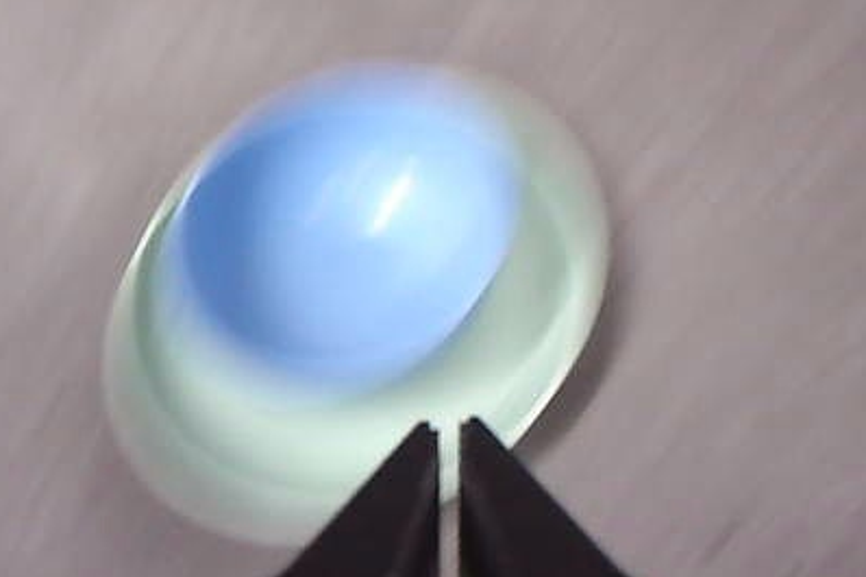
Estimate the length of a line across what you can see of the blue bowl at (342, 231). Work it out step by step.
True size ≈ 12.5 cm
Edges: (231, 133), (475, 304)
Apparent size = √((475 - 231)² + (304 - 133)²) = 298 px
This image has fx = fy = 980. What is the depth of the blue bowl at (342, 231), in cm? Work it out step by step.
Distance = focal length · true size / apparent size = 980 · 12.5 / 298 = 41.1 cm
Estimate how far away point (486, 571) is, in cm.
9.5
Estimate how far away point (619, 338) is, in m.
0.400
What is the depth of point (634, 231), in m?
0.430
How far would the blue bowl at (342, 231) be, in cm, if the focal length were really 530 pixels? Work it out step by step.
Distance = focal length · true size / apparent size = 530 · 12.5 / 298 = 22.2 cm
